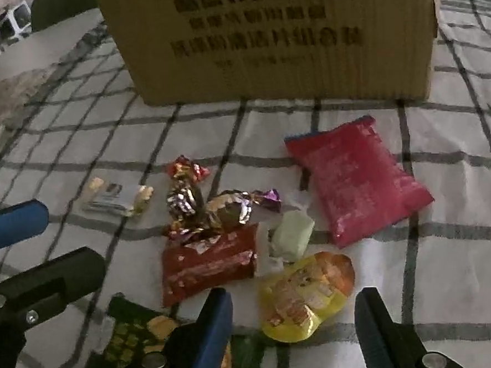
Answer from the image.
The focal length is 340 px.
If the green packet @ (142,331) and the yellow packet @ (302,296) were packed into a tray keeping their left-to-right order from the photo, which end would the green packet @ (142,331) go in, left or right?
left
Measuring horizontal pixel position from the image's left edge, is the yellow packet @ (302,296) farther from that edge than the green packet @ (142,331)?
yes
